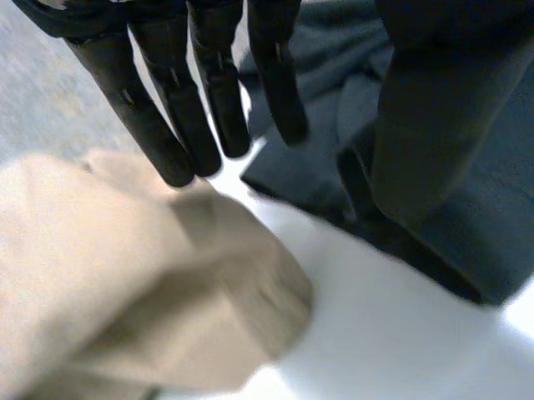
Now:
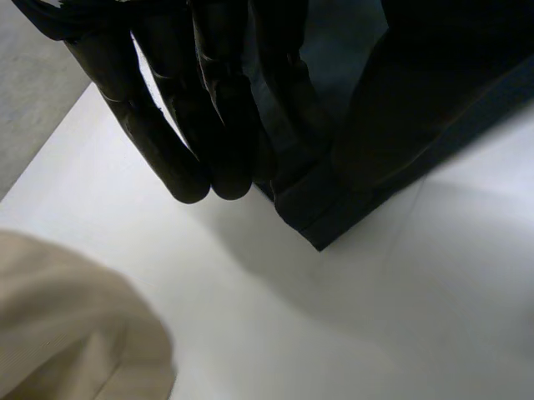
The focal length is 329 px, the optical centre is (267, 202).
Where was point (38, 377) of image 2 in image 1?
[224, 262]
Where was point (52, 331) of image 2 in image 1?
[243, 230]
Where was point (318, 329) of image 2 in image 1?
[488, 314]
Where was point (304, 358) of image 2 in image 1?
[465, 336]
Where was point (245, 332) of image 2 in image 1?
[396, 298]
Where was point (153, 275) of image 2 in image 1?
[300, 232]
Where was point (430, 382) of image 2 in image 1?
out of view
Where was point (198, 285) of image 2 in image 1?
[349, 249]
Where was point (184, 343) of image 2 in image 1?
[326, 294]
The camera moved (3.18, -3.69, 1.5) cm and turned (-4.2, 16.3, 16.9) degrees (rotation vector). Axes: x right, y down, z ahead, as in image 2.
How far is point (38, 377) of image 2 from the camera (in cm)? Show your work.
Same point in image 1: (224, 262)
Lens distortion: small
With the camera's turn undone = (224, 262) rotated by (4.2, -16.3, -16.9) degrees = (143, 266)
Shift in y = 266 - 377 = -111 px
Pixels from centre = 266 - 202 = 64 px
Depth = (focal length · move down - pixels from centre · move ahead) / shift = (329 · (-3.69) - 64 · 1.5) / (-111) = (-1214.01 - 96) / (-111) = -1310.01 / (-111) = 11.8 cm
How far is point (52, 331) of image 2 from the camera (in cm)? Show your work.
Same point in image 1: (243, 230)
Lens distortion: small
With the camera's turn undone = (243, 230) rotated by (4.2, -16.3, -16.9) degrees = (152, 227)
Shift in y = 227 - 331 = -104 px
Pixels from centre = 227 - 202 = 25 px
Depth = (focal length · move down - pixels from centre · move ahead) / shift = (329 · (-3.69) - 25 · 1.5) / (-104) = (-1214.01 - 37.5) / (-104) = -1251.51 / (-104) = 12.0 cm
